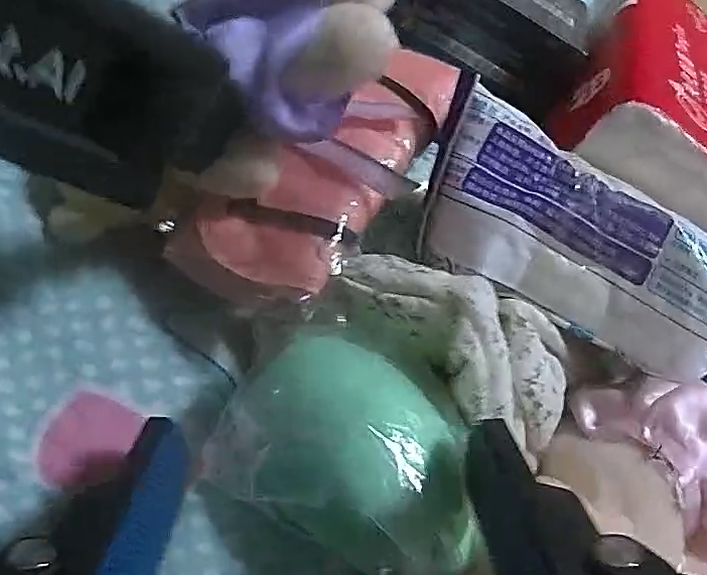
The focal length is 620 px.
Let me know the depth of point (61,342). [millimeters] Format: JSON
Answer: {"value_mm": 135}
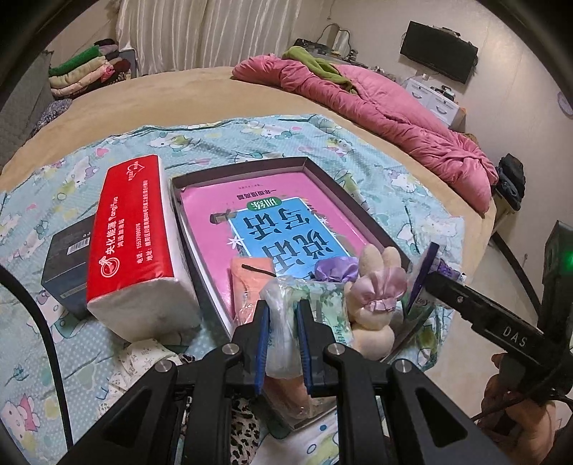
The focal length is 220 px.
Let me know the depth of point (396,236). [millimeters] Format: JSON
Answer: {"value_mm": 308}
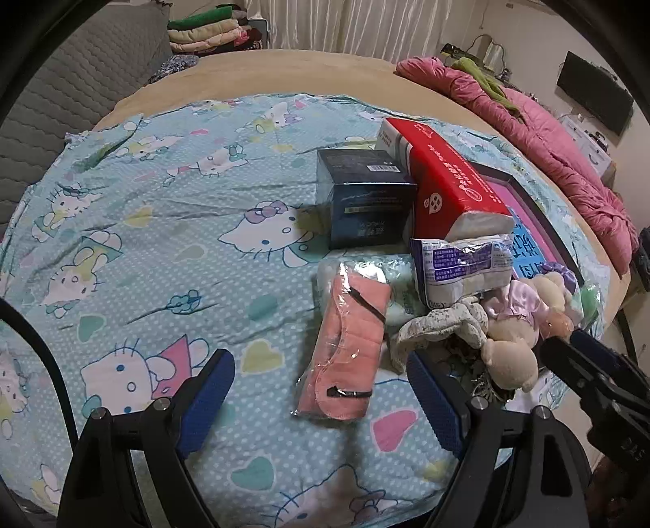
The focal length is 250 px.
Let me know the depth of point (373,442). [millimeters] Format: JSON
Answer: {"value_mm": 135}
